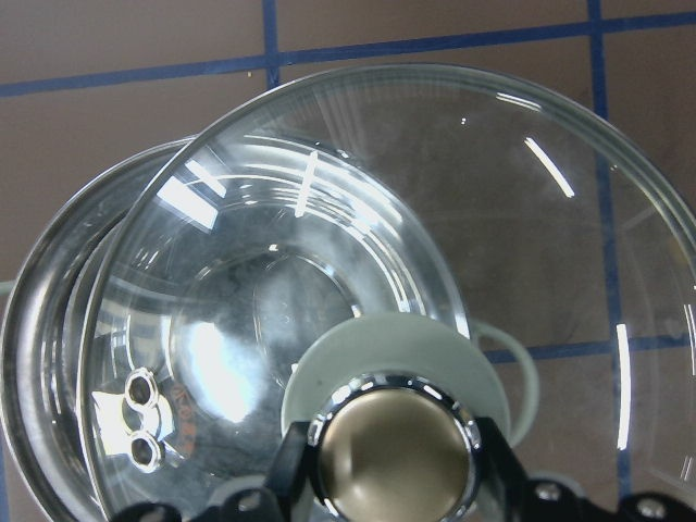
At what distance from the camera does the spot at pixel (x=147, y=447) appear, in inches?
Around 8.5 inches.
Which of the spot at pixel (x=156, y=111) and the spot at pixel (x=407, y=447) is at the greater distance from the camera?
That's the spot at pixel (x=156, y=111).
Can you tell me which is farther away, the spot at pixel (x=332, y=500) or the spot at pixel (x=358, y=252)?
The spot at pixel (x=358, y=252) is deeper.
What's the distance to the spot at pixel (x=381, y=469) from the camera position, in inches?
It's roughly 5.2 inches from the lens.
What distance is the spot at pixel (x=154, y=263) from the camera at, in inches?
It's 8.7 inches away.
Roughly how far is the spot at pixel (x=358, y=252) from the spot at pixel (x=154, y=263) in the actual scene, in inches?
It comes to 3.9 inches.
